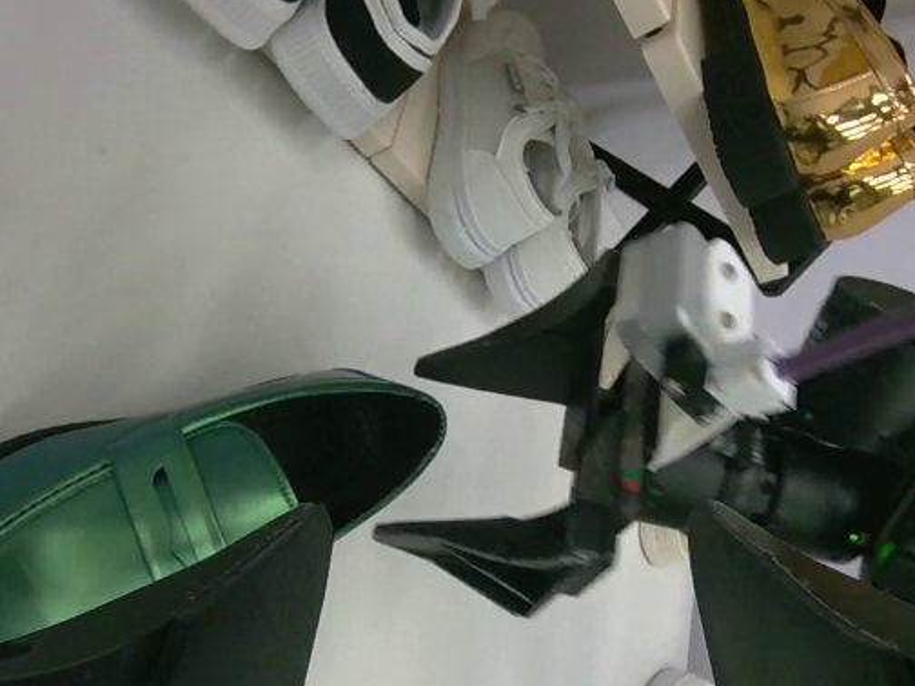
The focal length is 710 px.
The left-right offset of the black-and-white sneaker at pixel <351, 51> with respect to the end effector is 8.7 centimeters left.
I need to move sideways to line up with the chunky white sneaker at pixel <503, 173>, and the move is 0.4 centimeters left.
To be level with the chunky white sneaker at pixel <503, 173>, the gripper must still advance 36.5 centimeters.
